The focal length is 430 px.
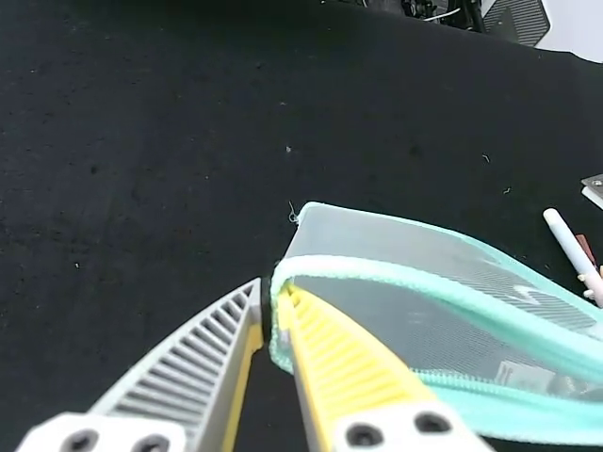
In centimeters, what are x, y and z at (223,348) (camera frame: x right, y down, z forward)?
(-1.5, 2.9, 9.7)

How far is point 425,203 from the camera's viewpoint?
33.6 centimetres

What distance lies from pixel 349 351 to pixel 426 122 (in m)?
0.307

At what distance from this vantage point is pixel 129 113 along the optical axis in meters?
0.318

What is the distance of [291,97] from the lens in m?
0.350

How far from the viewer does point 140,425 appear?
0.073m

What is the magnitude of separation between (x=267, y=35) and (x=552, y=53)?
287 millimetres

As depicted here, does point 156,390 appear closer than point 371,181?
Yes

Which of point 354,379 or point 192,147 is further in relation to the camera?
point 192,147

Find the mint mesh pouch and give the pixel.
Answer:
(443,311)

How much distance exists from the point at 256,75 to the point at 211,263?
0.163m

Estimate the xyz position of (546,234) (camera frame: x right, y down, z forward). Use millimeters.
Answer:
(205, 12, 346)

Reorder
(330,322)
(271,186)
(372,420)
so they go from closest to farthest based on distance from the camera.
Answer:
(372,420) → (330,322) → (271,186)

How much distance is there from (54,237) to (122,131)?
89mm

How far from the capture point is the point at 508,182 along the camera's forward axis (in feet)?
1.175

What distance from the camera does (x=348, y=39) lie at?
384 mm

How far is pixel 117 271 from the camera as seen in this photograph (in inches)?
10.81

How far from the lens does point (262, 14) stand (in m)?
0.377
